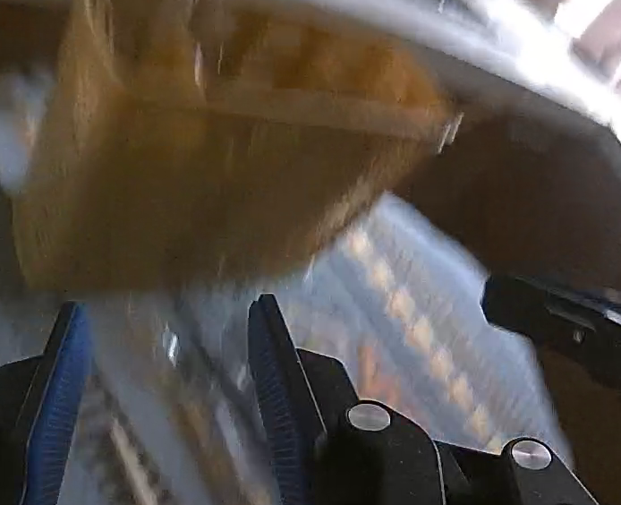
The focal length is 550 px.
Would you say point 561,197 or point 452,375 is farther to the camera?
point 561,197

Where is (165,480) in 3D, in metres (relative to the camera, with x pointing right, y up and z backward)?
(-0.063, -0.109, -0.239)

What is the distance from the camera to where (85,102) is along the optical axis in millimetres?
174

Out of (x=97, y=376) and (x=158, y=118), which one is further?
(x=97, y=376)

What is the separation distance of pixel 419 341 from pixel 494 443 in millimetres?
102

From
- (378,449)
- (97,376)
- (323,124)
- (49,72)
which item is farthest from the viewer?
(49,72)

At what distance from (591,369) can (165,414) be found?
7.57 inches

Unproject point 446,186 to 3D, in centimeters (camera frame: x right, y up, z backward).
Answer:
(21.6, 9.7, -84.9)

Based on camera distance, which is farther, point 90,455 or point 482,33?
point 482,33

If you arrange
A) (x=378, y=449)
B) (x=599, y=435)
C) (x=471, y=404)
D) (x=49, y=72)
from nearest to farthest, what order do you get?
(x=378, y=449) → (x=49, y=72) → (x=471, y=404) → (x=599, y=435)

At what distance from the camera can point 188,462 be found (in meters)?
0.252

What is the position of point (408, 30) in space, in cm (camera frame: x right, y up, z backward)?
(9.7, 19.5, -47.0)

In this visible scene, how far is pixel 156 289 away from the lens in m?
0.291

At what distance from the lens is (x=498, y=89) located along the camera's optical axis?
63.3cm

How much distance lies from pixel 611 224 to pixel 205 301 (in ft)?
3.018

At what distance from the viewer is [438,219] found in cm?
95.5

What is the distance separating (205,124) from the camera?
0.614ft

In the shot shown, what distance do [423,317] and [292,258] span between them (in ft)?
0.447

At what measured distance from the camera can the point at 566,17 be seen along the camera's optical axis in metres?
1.300

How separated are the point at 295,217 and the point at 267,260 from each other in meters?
0.046

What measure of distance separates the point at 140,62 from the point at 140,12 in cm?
2.3

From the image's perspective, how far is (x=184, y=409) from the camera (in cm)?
26.5

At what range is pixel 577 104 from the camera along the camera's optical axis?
2.600 ft
